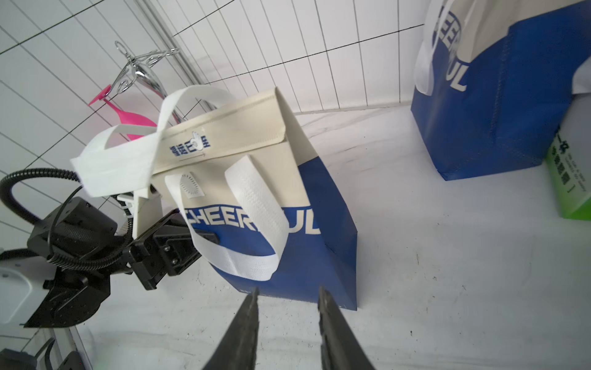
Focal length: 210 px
Input: Direction to move the blue bag near <508, 51> so it's aligned with the gripper (right/left, image frame)? Answer in JSON.
Output: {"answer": "left"}
Input: Ignoring left and right, is the white handle near <255, 267> up or down from the blue bag near <508, 51> in the picture? Answer in JSON.
Output: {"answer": "down"}
Input: Does the blue bag near <508, 51> appear to the left or to the right of the white handle near <255, 267> in the frame? Answer in JSON.
Output: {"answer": "right"}
Input: Would the gripper's fingertips pass the white handle near <255, 267> on a forward move of 32 millimeters? Answer in JSON.
Output: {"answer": false}
